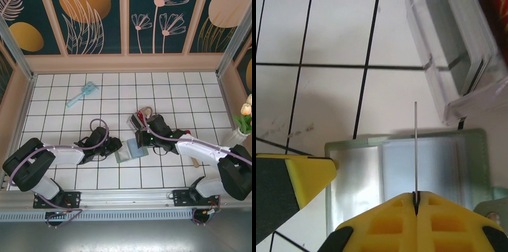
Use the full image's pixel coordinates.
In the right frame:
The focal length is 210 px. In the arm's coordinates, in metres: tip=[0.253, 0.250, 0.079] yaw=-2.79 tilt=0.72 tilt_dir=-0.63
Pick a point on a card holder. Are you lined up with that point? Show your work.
Card holder: pixel (444, 162)
Where the gripper would land if it went straight down: (455, 184)
Offset right in the image ≈ -0.009 m
Offset up in the image ≈ 0.015 m
Image right, in the arm's axes = (cos(yaw), sin(yaw)) = (cos(-2.79), sin(-2.79)) = (-0.939, -0.344)
Image up, in the arm's axes = (-sin(yaw), cos(yaw)) = (0.344, -0.939)
Move = offset right * image right + offset up * image up = -0.009 * (-0.939, -0.344) + 0.015 * (0.344, -0.939) = (0.014, -0.011) m
New position = tip + move = (0.253, 0.250) + (0.014, -0.011) = (0.267, 0.239) m
Length of the move = sqrt(0.014^2 + (-0.011)^2) = 0.018 m
Lined up (within 0.02 m)? 0.018 < 0.02, so yes
